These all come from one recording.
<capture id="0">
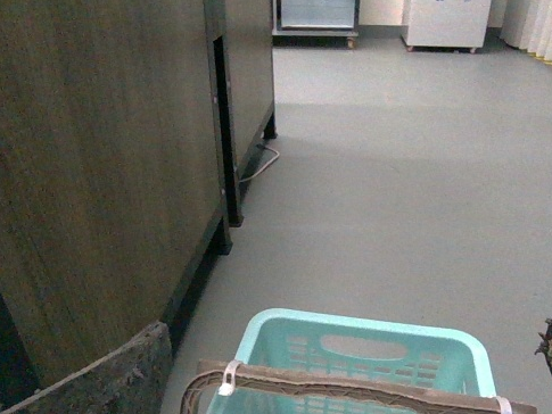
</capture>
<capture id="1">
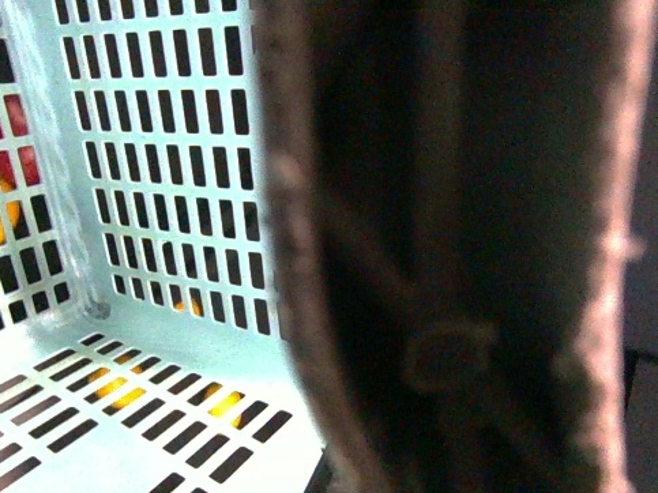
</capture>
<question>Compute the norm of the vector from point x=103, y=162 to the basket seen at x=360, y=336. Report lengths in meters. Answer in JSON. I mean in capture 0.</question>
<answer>{"estimate_m": 0.367}</answer>
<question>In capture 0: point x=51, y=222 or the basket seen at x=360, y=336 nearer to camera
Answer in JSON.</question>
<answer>{"estimate": "point x=51, y=222"}</answer>
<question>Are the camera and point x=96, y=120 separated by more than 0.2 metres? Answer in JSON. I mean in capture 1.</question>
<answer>{"estimate": true}</answer>
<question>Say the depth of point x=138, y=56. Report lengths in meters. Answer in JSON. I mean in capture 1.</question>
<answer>{"estimate_m": 0.274}</answer>
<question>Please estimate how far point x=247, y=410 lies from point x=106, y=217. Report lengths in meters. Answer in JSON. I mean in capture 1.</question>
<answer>{"estimate_m": 0.140}</answer>
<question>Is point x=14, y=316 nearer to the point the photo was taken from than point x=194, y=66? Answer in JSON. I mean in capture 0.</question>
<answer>{"estimate": true}</answer>
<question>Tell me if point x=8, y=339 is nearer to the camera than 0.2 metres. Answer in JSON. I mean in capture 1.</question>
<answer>{"estimate": false}</answer>
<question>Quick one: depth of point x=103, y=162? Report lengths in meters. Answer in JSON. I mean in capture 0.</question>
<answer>{"estimate_m": 0.527}</answer>
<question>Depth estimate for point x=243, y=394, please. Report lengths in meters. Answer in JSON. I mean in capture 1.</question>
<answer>{"estimate_m": 0.279}</answer>
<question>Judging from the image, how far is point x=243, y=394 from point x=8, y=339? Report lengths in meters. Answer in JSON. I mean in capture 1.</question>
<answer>{"estimate_m": 0.138}</answer>
